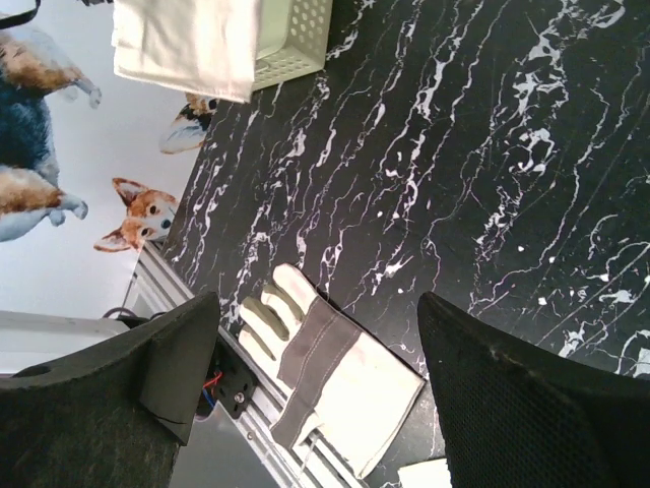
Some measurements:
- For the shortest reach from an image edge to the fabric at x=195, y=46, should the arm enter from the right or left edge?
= left
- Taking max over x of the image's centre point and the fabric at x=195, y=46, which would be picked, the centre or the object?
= the centre
